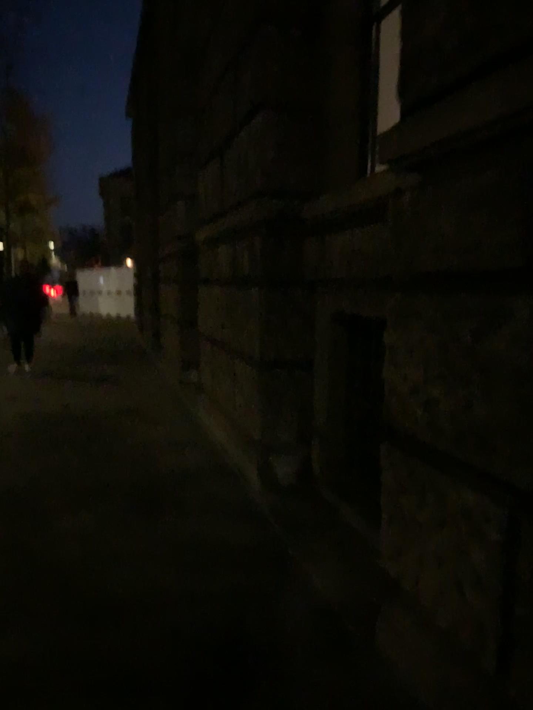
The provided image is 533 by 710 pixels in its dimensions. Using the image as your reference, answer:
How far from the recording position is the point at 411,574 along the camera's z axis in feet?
6.20

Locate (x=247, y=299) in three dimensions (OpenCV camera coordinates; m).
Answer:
(-0.12, -0.32, 4.05)

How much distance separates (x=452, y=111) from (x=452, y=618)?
138 cm

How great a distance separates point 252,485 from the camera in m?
3.81

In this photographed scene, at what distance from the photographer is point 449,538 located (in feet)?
5.43

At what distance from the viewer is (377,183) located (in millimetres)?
2605

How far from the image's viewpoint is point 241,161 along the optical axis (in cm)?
398

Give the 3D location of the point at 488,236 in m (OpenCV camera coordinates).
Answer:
(0.55, -0.27, 1.46)

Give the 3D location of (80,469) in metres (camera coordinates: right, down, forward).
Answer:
(-1.29, 0.85, 4.15)

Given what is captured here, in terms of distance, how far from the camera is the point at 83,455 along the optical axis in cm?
448

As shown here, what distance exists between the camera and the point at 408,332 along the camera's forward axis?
6.16 feet

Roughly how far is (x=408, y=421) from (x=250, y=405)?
232 cm

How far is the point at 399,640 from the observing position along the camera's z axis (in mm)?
1954

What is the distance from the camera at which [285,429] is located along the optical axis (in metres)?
3.72
